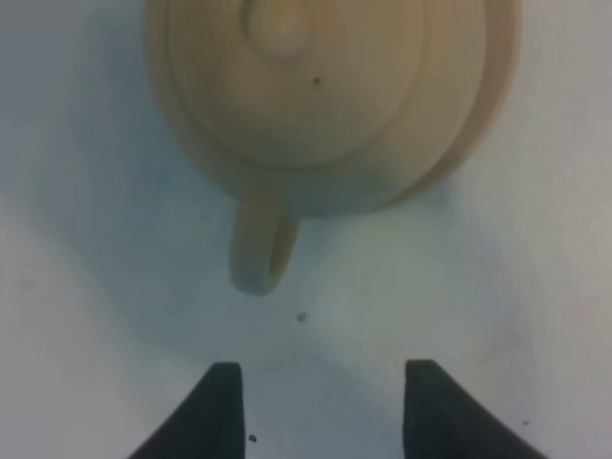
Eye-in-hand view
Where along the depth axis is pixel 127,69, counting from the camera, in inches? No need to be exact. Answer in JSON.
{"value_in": 9}
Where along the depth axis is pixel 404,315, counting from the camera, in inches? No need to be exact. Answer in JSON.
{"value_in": 8}
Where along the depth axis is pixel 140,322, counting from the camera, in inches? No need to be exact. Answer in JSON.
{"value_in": 9}
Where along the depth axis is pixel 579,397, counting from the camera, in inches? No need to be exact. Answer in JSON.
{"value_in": 8}
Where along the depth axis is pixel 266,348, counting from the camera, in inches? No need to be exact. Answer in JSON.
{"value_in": 9}
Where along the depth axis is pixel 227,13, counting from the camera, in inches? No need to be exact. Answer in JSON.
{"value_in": 7}
